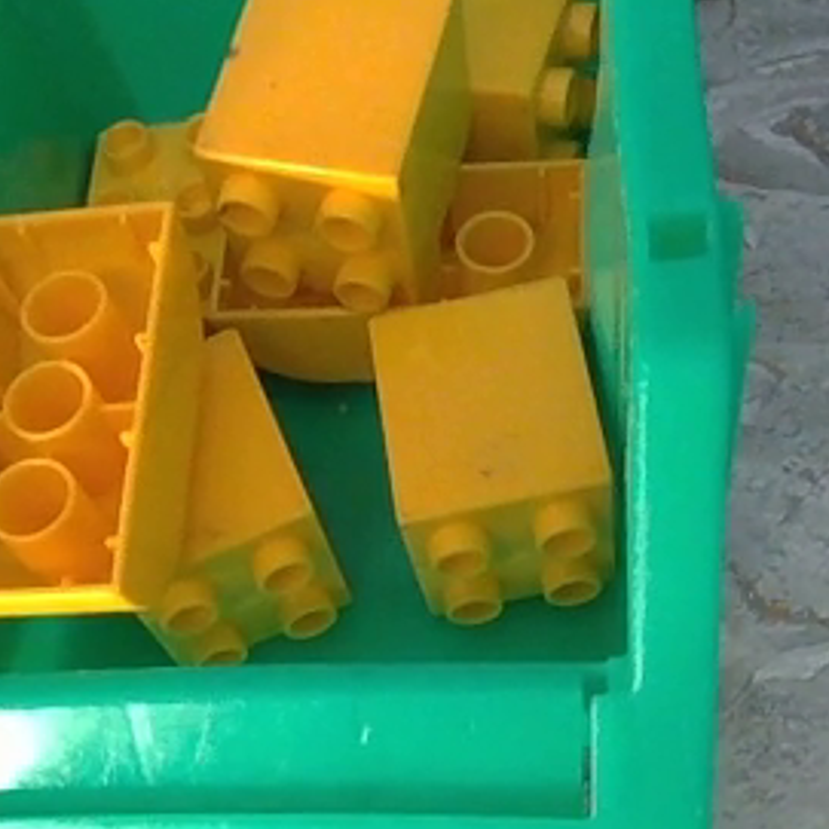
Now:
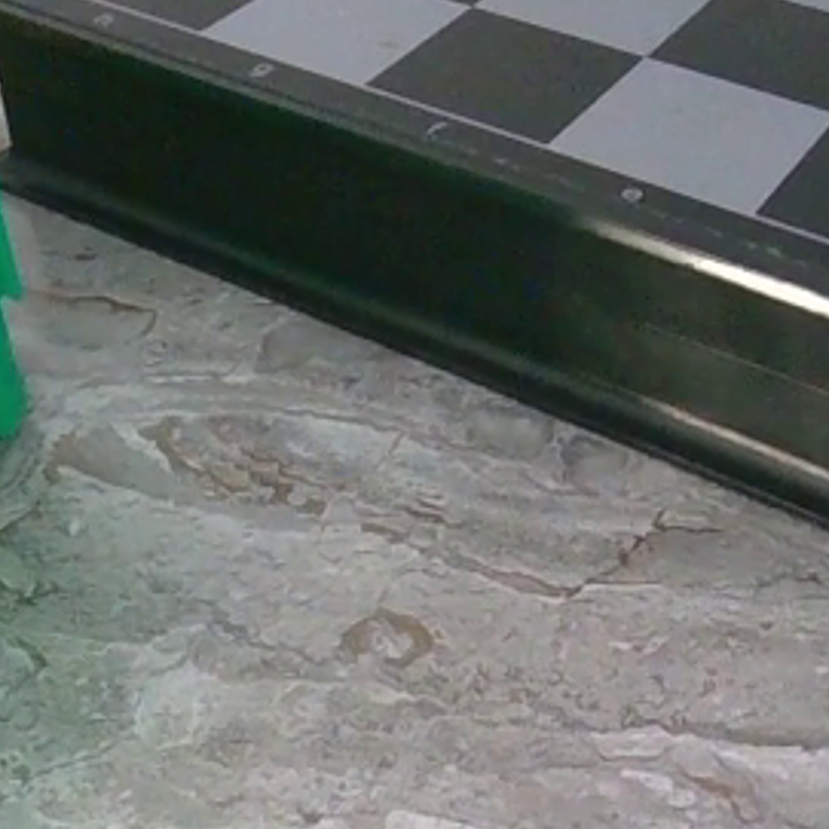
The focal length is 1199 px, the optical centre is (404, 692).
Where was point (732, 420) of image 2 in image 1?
out of view
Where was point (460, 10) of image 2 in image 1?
out of view
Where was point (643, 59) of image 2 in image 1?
out of view
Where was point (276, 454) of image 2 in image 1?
out of view
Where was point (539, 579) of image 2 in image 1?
out of view
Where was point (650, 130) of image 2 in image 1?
out of view
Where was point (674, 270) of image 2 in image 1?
out of view
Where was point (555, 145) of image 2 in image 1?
out of view
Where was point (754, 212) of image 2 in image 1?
out of view
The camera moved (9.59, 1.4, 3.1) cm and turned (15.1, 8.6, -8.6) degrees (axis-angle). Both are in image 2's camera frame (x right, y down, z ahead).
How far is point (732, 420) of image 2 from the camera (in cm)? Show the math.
In image 1: out of view, so can't triangulate
Depth ≈ 21.4 cm
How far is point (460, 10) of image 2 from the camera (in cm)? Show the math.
In image 1: out of view, so can't triangulate
Depth ≈ 24.4 cm
